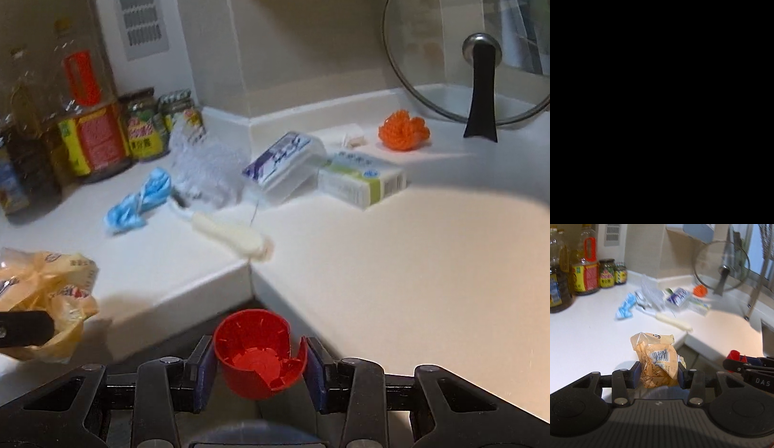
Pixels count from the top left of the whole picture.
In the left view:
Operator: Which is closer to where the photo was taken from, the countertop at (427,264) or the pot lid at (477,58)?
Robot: The countertop
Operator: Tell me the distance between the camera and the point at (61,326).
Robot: 17.3 cm
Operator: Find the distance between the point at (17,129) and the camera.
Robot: 42.2 cm
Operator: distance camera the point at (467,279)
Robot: 24.5 cm
